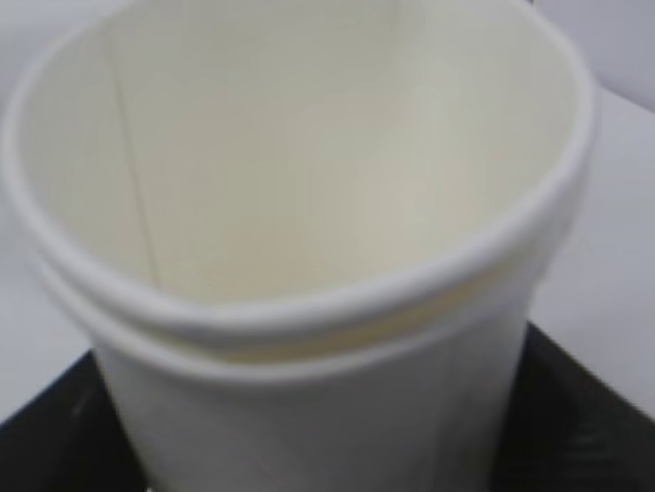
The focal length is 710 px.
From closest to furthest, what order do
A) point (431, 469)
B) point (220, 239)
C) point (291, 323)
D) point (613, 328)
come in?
point (291, 323), point (431, 469), point (220, 239), point (613, 328)

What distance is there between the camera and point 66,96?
0.09 meters

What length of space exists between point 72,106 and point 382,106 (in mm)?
50

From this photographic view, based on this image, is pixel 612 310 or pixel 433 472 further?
pixel 612 310

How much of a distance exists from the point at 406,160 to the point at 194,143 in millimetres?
36

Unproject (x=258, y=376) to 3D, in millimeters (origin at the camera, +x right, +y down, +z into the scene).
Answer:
(-6, 12, 66)

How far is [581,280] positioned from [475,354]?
196 millimetres

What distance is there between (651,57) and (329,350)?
347 mm

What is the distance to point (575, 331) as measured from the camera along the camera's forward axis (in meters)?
0.24

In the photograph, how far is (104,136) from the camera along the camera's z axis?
100mm

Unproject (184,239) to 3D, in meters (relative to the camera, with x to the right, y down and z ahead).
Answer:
(-0.024, -0.001, 0.121)

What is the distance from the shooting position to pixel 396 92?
4.52 inches

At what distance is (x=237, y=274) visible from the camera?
0.439ft

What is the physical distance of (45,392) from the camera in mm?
93

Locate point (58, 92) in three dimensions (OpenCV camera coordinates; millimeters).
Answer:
(-34, -19, 90)

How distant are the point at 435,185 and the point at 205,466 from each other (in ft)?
0.20

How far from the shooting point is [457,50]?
103 millimetres

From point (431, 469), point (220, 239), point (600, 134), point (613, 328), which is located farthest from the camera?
point (600, 134)

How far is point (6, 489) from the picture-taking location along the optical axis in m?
0.07

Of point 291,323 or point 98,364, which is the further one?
point 98,364

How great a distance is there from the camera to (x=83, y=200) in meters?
0.10

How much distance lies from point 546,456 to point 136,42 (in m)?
0.08

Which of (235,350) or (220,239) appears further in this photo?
(220,239)
